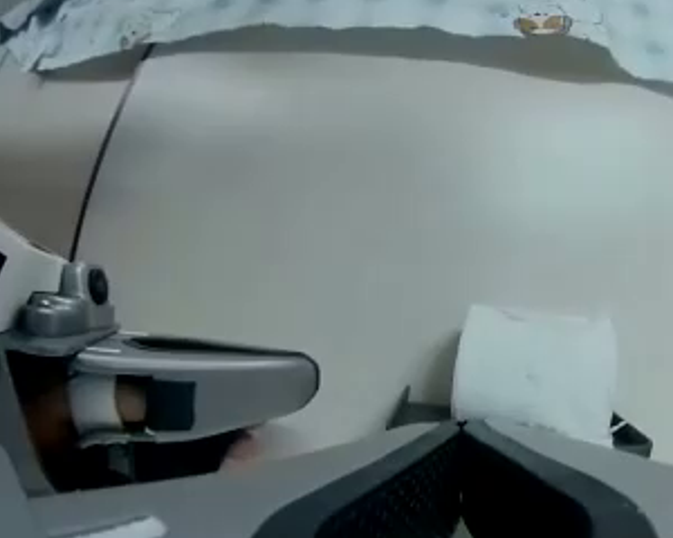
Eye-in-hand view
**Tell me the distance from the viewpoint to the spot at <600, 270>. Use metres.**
0.263

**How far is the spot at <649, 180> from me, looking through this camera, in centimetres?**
25.1

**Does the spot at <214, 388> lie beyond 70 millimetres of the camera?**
yes

